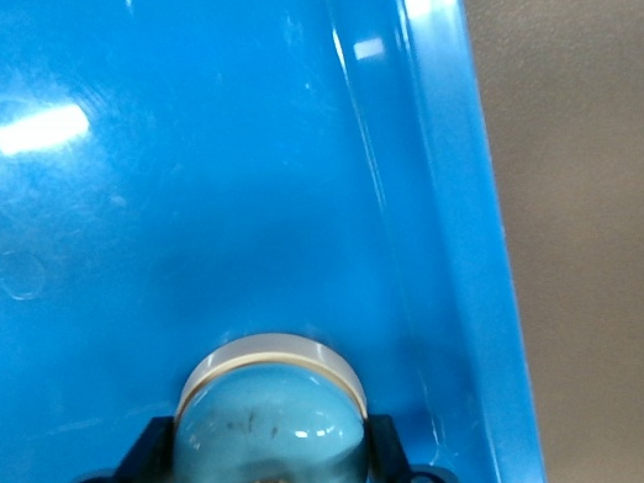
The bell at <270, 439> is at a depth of 120 millimetres.
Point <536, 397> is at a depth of 164 millimetres.
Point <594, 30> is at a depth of 136 millimetres.
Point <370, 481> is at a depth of 142 millimetres.
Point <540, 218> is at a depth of 149 millimetres.
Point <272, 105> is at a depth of 134 millimetres.
